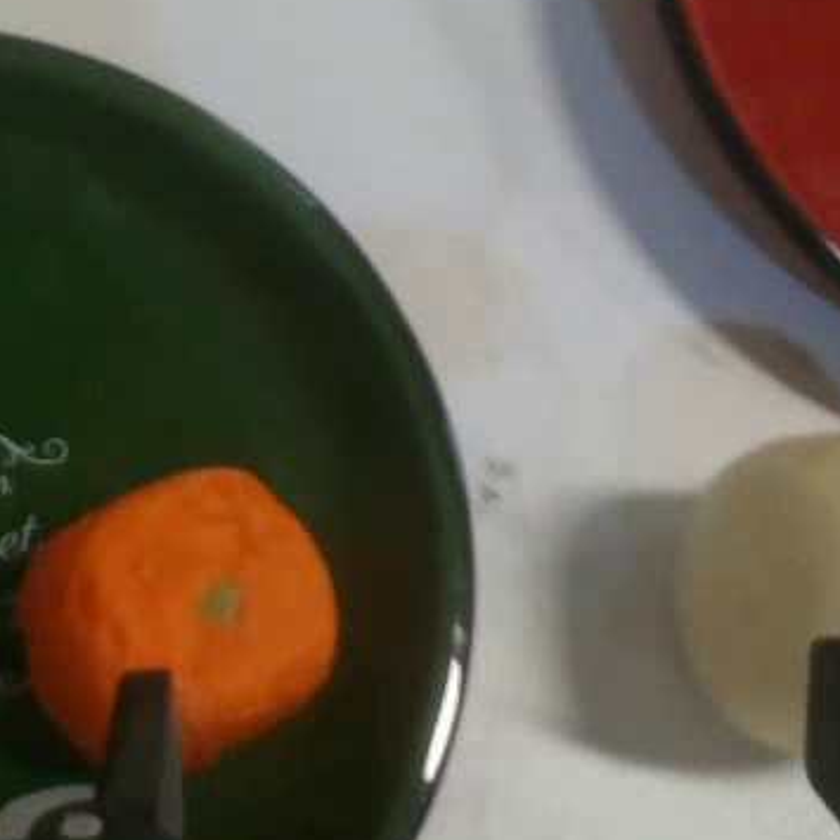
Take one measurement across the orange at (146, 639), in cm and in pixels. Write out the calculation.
Real size ≈ 6.2 cm
Endpoints: (42, 702), (314, 540)
Size in the image = √((314 − 42)² + (702 − 540)²) = 317 px
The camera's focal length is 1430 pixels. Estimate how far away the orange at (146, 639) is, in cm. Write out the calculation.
Distance = focal length × real size ÷ size in the image = 1430 × 6.2 ÷ 317 = 28.0 cm
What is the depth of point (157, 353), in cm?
32.3
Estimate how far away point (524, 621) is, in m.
0.330
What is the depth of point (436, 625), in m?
0.294
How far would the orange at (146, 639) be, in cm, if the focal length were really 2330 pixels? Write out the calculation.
Distance = focal length × real size ÷ size in the image = 2330 × 6.2 ÷ 317 = 45.6 cm
